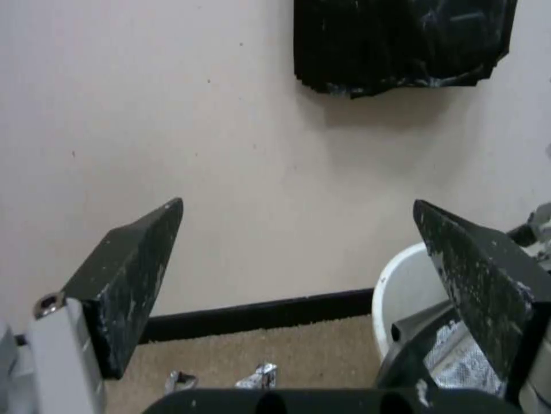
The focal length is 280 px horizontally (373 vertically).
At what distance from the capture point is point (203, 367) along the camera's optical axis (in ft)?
1.978

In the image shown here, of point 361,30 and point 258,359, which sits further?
point 258,359

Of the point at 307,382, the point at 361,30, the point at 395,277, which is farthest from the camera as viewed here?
the point at 307,382

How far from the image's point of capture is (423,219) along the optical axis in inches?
4.71

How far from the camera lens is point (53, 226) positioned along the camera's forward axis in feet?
1.858

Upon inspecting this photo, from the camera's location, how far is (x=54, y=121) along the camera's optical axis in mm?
499

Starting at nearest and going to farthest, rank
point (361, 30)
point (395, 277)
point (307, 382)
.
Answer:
point (395, 277) → point (361, 30) → point (307, 382)

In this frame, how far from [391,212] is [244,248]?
32.2cm

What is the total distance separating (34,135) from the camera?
50.6cm

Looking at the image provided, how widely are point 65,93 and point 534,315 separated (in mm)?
621

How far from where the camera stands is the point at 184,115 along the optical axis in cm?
50.7

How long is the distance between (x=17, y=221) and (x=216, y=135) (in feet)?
1.407

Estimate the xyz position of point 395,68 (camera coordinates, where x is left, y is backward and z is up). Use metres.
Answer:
(-0.189, -0.437, 0.166)

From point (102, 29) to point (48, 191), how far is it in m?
0.264

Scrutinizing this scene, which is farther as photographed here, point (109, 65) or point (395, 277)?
point (109, 65)

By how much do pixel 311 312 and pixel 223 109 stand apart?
1.307ft

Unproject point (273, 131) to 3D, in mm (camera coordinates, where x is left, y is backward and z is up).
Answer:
(2, -527, 109)

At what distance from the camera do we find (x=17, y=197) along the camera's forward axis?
54.3 cm

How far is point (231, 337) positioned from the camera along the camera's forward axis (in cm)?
65.6

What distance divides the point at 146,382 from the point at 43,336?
61.7cm

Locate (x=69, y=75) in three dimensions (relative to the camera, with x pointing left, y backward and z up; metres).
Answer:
(0.352, -0.476, 0.173)

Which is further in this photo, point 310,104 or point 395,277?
point 310,104

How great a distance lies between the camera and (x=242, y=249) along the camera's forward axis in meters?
0.608
